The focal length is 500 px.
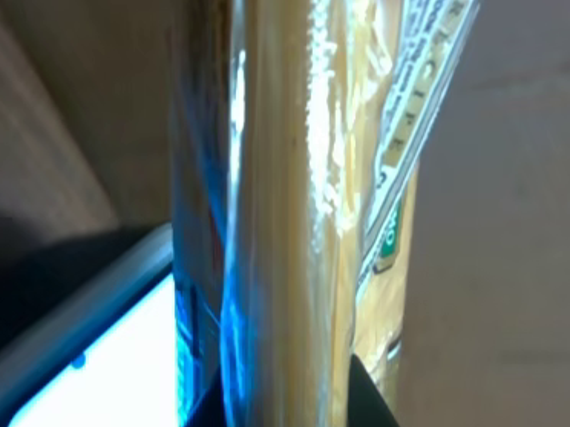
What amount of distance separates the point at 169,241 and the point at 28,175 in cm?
9.4

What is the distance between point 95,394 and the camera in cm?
13.2

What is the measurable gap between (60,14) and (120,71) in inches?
1.30

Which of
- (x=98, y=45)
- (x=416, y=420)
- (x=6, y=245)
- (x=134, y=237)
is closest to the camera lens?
(x=134, y=237)

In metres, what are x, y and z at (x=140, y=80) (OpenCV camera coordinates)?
(-0.063, -0.058, 0.216)

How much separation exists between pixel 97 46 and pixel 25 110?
0.131 ft

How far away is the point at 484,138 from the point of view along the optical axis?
0.609ft

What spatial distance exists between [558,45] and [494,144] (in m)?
0.041

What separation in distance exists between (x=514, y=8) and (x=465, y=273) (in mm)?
115

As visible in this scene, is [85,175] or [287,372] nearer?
[287,372]

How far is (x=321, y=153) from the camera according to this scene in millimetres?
67

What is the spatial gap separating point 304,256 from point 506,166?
5.85 inches

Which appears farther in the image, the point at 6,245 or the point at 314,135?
the point at 6,245

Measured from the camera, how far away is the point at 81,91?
0.735 feet

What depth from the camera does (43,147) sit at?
21.1 centimetres

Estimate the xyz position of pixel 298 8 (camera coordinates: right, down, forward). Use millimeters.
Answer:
(2, -27, 64)

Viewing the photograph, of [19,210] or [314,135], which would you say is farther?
[19,210]

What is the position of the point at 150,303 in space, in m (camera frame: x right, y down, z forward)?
(-0.037, 0.025, 0.142)

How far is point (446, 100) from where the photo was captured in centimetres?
18.2

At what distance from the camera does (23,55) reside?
207 millimetres

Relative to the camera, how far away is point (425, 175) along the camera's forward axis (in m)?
0.202

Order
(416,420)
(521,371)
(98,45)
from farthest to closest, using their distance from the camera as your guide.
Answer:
1. (416,420)
2. (521,371)
3. (98,45)

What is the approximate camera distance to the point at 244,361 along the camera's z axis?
0.223 ft
